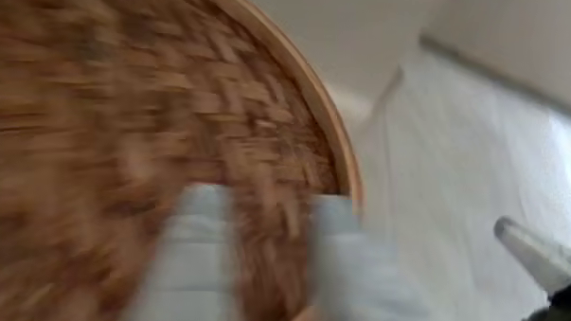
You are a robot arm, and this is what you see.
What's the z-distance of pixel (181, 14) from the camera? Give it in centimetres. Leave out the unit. 32.9
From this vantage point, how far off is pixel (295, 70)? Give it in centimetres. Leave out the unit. 32.7
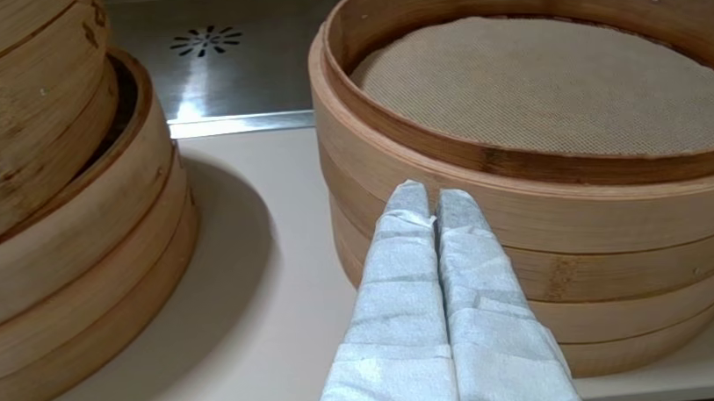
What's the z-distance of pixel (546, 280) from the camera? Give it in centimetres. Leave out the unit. 26.5
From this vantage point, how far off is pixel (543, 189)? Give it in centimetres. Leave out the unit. 24.3
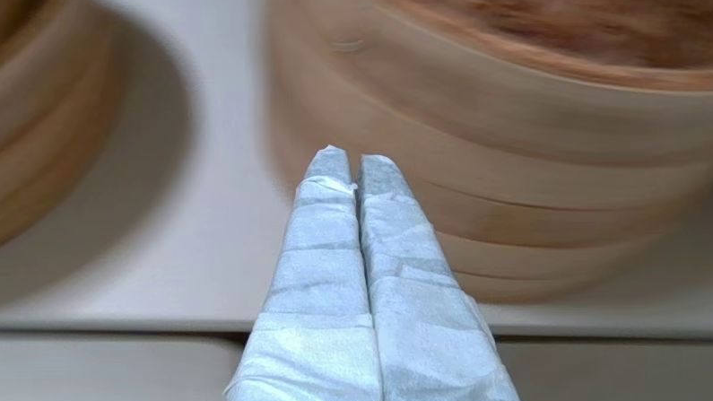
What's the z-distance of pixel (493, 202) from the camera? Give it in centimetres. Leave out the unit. 27.1
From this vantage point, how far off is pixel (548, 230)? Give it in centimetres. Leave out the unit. 28.5
